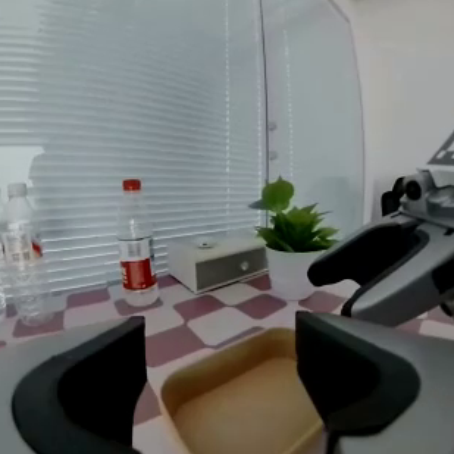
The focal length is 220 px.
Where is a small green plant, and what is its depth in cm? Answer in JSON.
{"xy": [294, 231], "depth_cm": 38.7}
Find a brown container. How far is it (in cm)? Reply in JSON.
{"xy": [238, 407], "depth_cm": 16.6}
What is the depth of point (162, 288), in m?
0.444
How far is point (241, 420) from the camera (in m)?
0.151
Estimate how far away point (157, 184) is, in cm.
54.2
